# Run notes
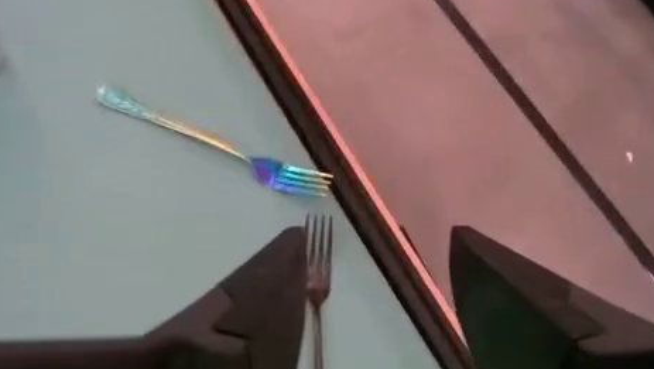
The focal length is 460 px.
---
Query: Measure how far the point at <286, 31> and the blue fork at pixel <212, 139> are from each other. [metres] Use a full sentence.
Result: Between the point at <286, 31> and the blue fork at pixel <212, 139>, the distance is 1.25 m.
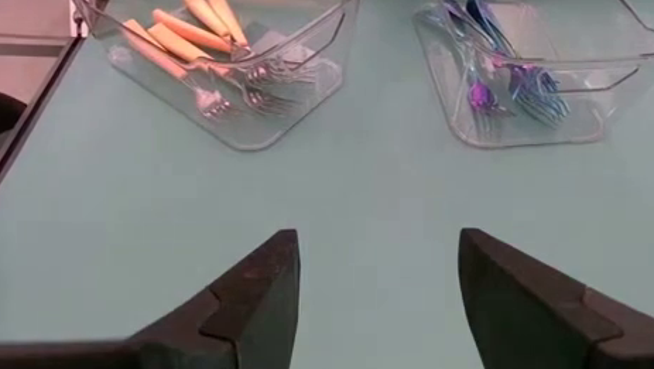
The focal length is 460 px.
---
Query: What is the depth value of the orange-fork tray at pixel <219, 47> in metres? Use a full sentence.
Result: From the lens, the orange-fork tray at pixel <219, 47> is about 0.47 m away.
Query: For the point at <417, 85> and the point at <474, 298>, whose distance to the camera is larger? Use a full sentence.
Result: Between the point at <417, 85> and the point at <474, 298>, the greater distance from the camera belongs to the point at <417, 85>.
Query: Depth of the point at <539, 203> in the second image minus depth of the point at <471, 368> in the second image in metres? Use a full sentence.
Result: Depth-wise, the point at <539, 203> in the second image exceeds the point at <471, 368> in the second image by 0.08 m.
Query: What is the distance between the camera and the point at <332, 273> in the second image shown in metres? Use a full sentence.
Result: The range from the camera to the point at <332, 273> in the second image shown is 0.34 m.
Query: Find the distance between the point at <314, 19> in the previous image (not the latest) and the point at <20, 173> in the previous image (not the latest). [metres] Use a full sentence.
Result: As the crow flies, the point at <314, 19> in the previous image (not the latest) to the point at <20, 173> in the previous image (not the latest) is 1.39 m.
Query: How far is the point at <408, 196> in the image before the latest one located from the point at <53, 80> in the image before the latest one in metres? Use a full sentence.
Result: The straight-line distance between the point at <408, 196> in the image before the latest one and the point at <53, 80> in the image before the latest one is 1.13 m.
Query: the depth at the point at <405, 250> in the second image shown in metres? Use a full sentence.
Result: Looking through the camera, the point at <405, 250> in the second image shown is about 0.35 m away.
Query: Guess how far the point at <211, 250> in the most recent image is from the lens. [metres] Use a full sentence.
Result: Relative to the camera, the point at <211, 250> in the most recent image sits at a depth of 0.35 m.
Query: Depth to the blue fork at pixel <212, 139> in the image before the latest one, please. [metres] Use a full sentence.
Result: Seen from the camera, the blue fork at pixel <212, 139> in the image before the latest one lies at a depth of 0.38 m.
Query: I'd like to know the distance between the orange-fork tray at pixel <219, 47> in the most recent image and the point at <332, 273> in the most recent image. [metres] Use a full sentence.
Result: The real-world distance between the orange-fork tray at pixel <219, 47> in the most recent image and the point at <332, 273> in the most recent image is approximately 0.27 m.
